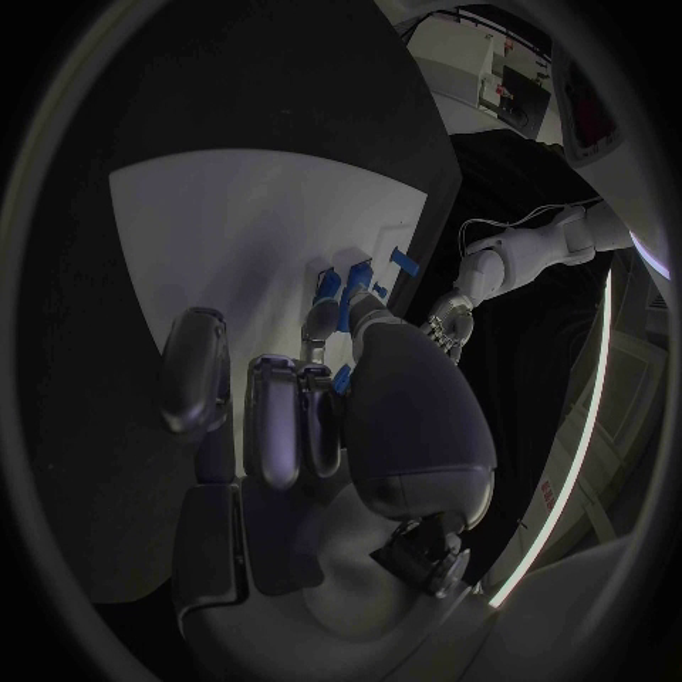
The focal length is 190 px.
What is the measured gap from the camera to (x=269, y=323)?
148mm

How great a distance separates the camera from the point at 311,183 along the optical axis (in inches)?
4.42

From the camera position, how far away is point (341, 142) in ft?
0.363

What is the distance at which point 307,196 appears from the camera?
116 millimetres

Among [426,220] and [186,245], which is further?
[426,220]

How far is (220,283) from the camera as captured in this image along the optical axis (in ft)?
0.319

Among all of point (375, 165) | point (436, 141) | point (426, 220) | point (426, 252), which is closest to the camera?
point (375, 165)

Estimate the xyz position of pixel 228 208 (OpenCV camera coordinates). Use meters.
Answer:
(-0.055, -0.054, 0.080)

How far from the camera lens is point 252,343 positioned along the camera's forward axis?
143 millimetres

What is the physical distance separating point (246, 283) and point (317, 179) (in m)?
0.074

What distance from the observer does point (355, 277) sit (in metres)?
0.174

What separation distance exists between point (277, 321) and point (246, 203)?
8.5 cm

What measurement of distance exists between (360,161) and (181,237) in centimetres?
14.1

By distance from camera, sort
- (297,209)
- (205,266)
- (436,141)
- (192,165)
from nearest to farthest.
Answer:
(192,165) < (205,266) < (297,209) < (436,141)

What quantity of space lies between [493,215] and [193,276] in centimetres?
141.0

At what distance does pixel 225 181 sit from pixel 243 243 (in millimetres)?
31

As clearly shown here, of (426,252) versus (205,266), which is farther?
(426,252)

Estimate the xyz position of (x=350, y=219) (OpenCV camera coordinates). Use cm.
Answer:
(1.3, -9.0, 16.4)

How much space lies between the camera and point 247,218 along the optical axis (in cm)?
9.2

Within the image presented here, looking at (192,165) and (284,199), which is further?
(284,199)

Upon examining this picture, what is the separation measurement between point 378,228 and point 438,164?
0.211 metres

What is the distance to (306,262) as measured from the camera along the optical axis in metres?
0.149

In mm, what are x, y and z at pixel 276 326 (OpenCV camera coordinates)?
(-51, -10, 158)
